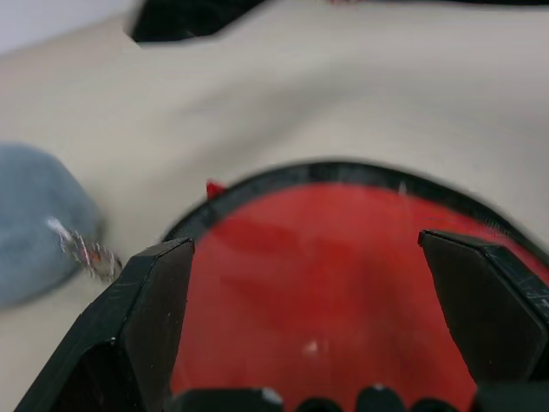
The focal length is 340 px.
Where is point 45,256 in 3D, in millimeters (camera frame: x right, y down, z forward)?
(-109, 24, 161)

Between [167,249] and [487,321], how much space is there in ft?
0.248

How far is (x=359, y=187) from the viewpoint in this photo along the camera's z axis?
0.191 meters

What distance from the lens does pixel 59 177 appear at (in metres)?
0.172

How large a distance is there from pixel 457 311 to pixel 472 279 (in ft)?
0.036

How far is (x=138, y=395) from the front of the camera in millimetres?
63

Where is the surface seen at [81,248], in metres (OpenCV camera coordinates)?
(-0.094, 0.021, 0.165)

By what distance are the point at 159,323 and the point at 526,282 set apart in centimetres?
7.5

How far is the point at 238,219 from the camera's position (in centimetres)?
18.0

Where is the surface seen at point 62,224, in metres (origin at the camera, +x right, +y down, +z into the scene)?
(-0.104, 0.009, 0.165)

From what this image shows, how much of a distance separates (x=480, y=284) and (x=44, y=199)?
0.179m

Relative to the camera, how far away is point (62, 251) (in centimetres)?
16.6

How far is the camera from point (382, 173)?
0.639 ft

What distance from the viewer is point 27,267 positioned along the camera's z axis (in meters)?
0.157

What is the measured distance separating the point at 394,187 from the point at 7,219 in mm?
189

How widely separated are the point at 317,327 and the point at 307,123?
6.82 inches

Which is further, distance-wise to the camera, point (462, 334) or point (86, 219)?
point (86, 219)

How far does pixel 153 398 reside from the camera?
0.067m

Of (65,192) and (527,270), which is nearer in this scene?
(527,270)

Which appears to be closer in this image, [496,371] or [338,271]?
[496,371]

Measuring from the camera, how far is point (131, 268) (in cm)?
7.4
